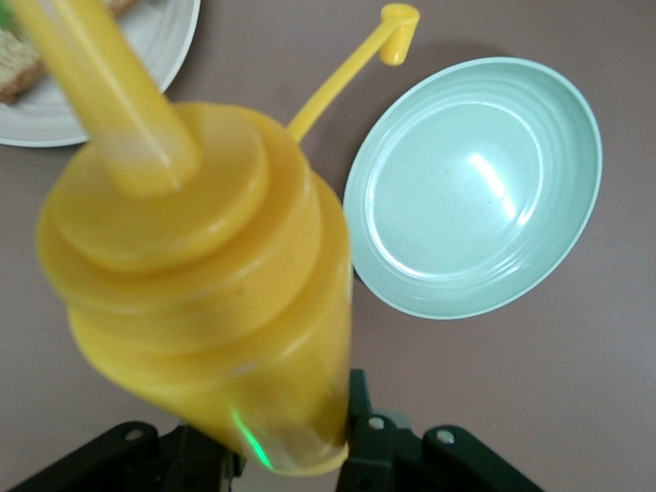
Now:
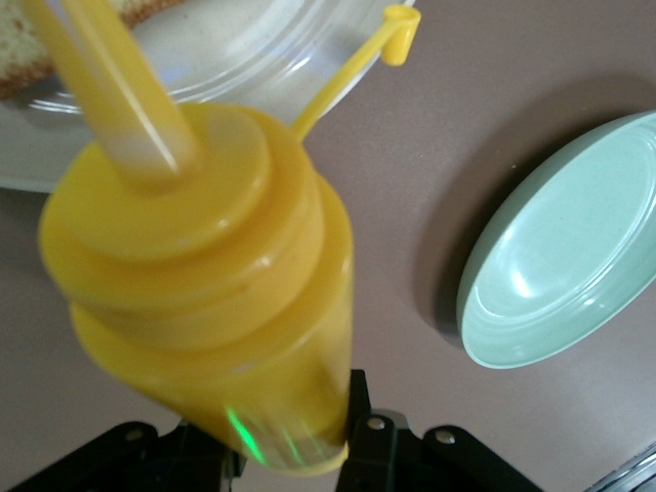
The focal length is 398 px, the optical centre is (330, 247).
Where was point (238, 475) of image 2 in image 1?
on the gripper
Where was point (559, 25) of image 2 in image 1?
[361, 15]
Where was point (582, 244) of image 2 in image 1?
[491, 199]
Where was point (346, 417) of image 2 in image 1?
on the gripper
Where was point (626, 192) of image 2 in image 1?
[517, 145]
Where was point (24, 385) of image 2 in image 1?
[45, 292]
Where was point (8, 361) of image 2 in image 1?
[34, 272]
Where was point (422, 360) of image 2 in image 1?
[359, 313]
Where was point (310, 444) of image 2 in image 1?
moved
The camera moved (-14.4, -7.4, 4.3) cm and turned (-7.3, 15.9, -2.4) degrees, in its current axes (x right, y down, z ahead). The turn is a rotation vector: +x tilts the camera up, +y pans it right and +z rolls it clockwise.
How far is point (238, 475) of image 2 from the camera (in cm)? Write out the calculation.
In image 1: it moves with the camera, so can't triangulate
Depth by eye: about 12.8 cm
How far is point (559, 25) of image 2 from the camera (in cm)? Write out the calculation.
In image 1: (361, 15)
Lens distortion: small
With the camera's turn undone = (361, 15) rotated by (7.3, -15.9, 2.4) degrees = (259, -64)
Shift in x = 259 - 559 = -300 px
Pixels from centre = 259 - 330 = -71 px
Depth = (focal length * move right - pixels from centre * move ahead) / shift = (398 * (-14.4) - (-71) * 4.3) / (-300) = (-5731.2 - (-305.3)) / (-300) = -5425.9 / (-300) = 18.1 cm
